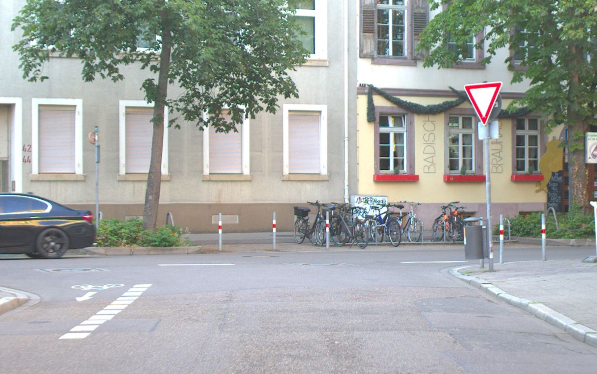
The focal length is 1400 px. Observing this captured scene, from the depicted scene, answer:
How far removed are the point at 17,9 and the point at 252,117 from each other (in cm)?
777

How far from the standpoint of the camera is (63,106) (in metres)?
39.5

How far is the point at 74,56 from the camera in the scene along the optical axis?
3942cm

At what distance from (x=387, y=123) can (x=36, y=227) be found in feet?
53.1

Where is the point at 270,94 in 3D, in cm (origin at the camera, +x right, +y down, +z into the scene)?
(-73, -240, 3679)

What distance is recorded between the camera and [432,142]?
43.8 m

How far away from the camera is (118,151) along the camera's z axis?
1571 inches

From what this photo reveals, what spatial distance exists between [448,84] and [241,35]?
430 inches

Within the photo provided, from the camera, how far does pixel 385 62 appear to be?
43.2 m

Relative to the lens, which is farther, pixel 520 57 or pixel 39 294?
pixel 520 57

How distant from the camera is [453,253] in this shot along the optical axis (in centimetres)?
3248

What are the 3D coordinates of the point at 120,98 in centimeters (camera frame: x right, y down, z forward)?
(-508, -250, 3996)

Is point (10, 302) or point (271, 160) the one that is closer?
point (10, 302)

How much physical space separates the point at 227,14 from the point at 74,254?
7.07 metres

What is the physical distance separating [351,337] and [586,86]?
26.0m

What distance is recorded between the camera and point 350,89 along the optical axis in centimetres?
4264

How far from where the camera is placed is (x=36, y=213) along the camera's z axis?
1167 inches

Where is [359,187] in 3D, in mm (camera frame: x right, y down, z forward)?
(1859, 10, 42654)

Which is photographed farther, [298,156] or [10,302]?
[298,156]

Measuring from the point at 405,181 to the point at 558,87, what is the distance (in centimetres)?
647

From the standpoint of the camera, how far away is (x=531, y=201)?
148 ft

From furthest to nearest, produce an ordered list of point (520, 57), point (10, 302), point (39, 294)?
1. point (520, 57)
2. point (39, 294)
3. point (10, 302)

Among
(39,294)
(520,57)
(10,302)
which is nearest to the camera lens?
(10,302)
